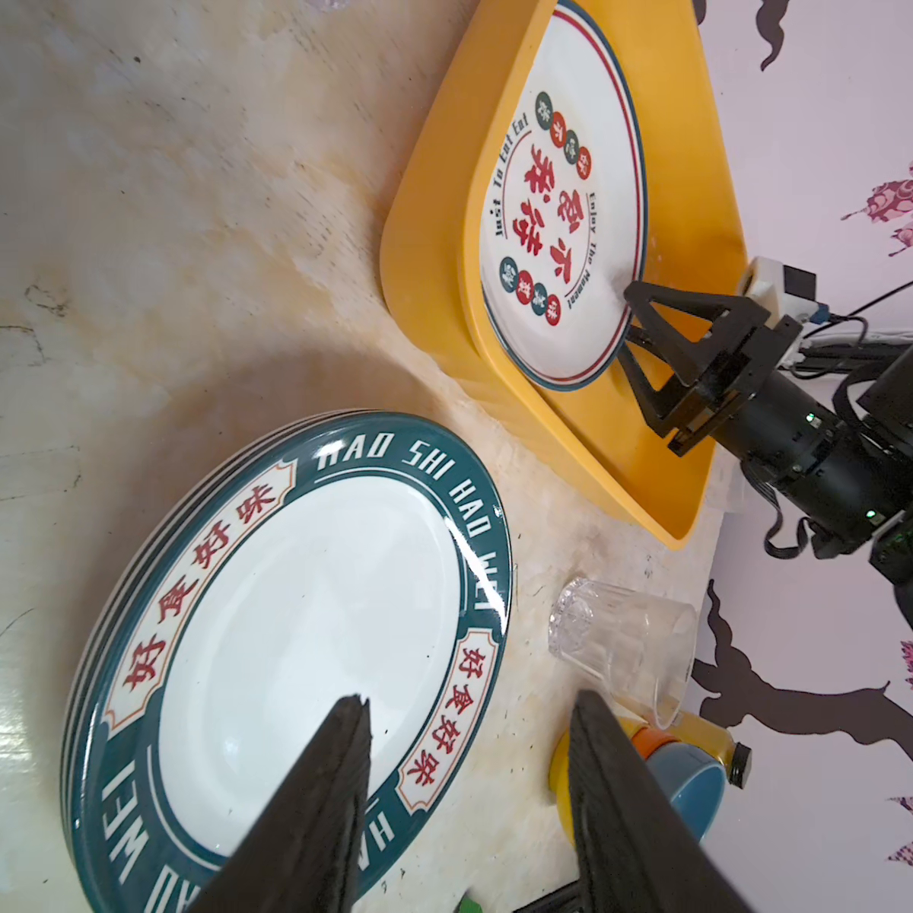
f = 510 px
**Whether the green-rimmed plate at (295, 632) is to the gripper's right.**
No

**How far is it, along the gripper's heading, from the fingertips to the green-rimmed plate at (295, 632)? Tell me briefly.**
About 4 inches, forward only.

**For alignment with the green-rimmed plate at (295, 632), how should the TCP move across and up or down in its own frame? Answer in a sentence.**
You'd move 3 inches to the left and 3 inches down.

